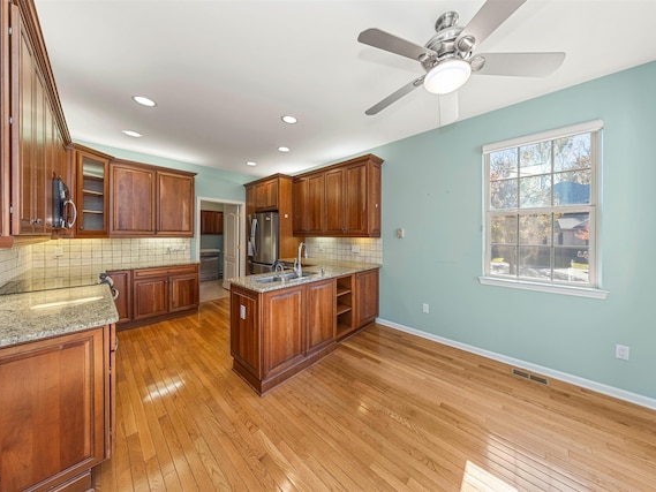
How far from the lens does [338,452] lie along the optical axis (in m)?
1.50

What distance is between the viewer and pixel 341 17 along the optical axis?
146 cm

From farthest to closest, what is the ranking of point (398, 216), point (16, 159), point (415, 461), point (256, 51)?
1. point (398, 216)
2. point (256, 51)
3. point (415, 461)
4. point (16, 159)

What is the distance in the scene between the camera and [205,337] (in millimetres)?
3231

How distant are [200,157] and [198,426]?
385 centimetres

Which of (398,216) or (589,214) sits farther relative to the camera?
(398,216)

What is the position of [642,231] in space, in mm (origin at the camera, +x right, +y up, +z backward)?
(2495, 119, -1724)

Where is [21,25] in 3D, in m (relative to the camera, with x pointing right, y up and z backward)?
(-1.32, 0.96, -1.12)

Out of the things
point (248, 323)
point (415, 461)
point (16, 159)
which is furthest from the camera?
point (248, 323)

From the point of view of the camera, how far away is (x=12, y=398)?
1.12 metres

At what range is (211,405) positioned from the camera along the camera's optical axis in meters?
1.96

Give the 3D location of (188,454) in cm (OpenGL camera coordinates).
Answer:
(-84, -128, -152)

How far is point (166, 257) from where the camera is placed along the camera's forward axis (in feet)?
14.1

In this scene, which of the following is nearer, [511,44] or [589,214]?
[511,44]

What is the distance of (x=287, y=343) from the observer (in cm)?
228

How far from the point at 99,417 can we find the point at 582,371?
11.6ft

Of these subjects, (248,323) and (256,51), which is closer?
(256,51)

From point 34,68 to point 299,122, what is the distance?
196 cm

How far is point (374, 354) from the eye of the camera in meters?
2.68

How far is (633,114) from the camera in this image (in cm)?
174

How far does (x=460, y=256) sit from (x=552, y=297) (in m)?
0.90

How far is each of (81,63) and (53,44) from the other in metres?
0.19

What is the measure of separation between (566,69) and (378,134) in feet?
5.95
